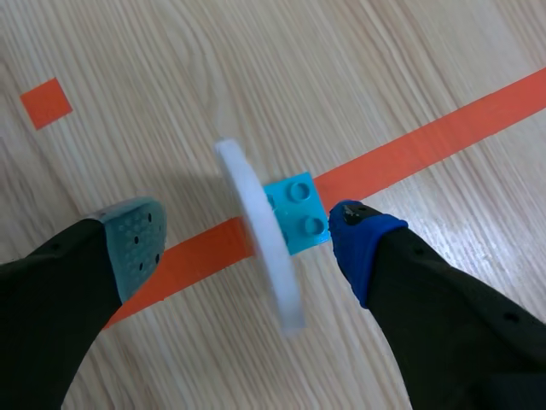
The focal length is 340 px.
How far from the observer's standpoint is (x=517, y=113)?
0.588 feet

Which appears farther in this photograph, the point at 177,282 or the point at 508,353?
the point at 177,282

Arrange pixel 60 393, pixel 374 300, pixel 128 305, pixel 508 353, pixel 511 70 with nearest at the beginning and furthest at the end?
pixel 508 353
pixel 60 393
pixel 374 300
pixel 128 305
pixel 511 70

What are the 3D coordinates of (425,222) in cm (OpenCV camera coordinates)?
(7.5, 1.0, 16.9)

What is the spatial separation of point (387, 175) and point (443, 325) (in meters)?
0.104

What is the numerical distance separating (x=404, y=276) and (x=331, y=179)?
3.29 inches

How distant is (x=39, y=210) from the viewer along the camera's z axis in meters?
0.159

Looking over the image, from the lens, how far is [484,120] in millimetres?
177

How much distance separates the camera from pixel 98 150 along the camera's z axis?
16.4cm

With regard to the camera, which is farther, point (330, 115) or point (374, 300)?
point (330, 115)

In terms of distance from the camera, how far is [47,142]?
163mm

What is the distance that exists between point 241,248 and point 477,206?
12.3 centimetres

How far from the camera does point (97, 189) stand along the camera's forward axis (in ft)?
0.531

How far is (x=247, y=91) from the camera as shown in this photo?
0.565 feet

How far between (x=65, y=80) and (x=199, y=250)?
0.363ft

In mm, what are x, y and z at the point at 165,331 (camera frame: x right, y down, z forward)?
(-53, 60, 156)

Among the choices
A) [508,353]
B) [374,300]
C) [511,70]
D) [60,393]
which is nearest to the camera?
[508,353]

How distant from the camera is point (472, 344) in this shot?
0.069m

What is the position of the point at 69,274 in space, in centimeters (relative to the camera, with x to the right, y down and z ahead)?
(-5.4, 1.8, 8.5)

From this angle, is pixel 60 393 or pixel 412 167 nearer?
pixel 60 393

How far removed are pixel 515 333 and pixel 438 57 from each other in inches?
6.43

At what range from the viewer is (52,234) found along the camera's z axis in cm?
15.8

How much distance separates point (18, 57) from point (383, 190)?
0.648ft
